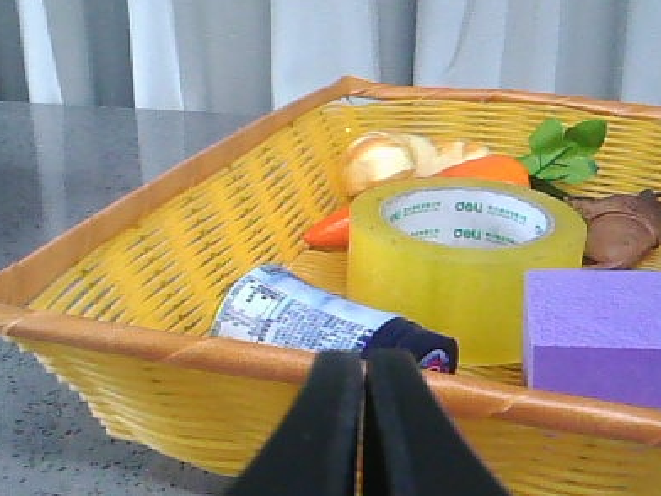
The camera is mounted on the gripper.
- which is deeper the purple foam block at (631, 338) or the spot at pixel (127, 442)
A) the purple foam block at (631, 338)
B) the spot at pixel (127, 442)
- B)
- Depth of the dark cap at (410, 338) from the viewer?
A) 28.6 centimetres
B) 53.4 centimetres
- A)
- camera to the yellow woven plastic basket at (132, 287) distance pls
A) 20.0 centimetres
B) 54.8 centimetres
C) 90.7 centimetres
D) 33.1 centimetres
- D)
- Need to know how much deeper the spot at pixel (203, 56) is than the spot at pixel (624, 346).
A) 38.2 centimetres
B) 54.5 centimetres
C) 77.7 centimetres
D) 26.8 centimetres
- B)
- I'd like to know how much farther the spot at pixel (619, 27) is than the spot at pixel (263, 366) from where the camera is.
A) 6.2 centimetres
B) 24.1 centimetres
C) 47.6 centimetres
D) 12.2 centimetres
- C)
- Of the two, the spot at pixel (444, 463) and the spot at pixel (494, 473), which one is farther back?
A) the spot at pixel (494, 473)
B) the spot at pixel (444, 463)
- A)
